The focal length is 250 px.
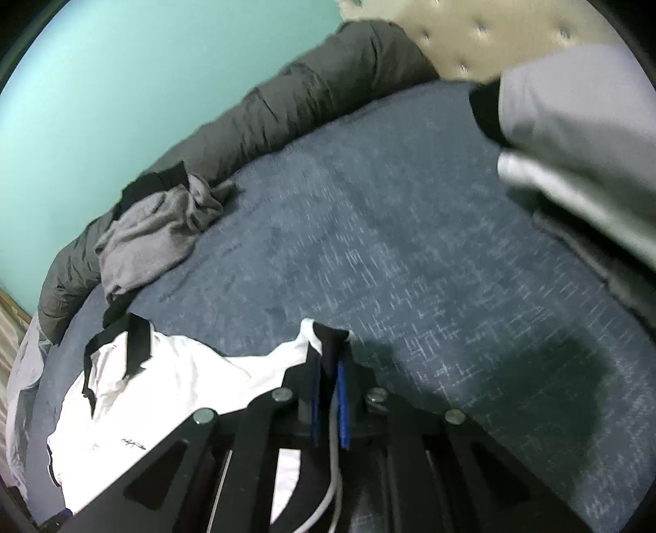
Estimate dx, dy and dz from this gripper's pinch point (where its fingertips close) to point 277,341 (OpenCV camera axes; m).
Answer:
(-0.038, 0.009, 0.055)

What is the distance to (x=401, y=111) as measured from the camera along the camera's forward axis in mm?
395

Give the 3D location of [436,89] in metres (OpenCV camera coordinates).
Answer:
(0.244, -0.425, 0.398)

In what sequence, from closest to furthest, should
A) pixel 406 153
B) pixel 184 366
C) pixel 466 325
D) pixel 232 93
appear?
pixel 466 325 < pixel 184 366 < pixel 406 153 < pixel 232 93

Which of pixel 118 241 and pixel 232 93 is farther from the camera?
pixel 232 93

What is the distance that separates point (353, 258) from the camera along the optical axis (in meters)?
0.208

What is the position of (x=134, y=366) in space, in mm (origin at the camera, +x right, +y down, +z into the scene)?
(-236, 104, 230)

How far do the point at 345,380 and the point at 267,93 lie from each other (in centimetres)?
67.3

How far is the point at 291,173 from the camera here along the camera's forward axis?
1.361 feet

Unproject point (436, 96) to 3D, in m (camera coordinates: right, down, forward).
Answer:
(0.223, -0.373, 0.373)

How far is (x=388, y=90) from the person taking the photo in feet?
1.532

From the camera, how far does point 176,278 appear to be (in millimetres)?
345

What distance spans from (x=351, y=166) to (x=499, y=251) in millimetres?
248

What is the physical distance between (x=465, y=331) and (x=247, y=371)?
144 millimetres

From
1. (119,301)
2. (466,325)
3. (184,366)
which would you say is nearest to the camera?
(466,325)

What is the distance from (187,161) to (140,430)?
24.49 inches

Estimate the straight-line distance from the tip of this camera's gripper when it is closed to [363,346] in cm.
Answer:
3.2

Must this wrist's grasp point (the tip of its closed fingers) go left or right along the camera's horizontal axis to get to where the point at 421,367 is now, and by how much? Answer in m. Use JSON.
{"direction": "right", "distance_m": 0.051}

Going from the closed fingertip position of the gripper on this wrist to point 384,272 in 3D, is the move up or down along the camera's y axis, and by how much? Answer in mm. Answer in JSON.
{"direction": "up", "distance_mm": 43}

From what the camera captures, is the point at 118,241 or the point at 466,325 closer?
the point at 466,325

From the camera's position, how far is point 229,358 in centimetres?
18.2

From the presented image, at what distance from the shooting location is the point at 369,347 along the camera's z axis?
151 millimetres

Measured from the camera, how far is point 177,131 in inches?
27.56

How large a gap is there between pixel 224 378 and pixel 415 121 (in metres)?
0.444

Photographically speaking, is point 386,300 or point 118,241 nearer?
point 386,300

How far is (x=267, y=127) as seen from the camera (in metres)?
0.509

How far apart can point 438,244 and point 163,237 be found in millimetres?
417
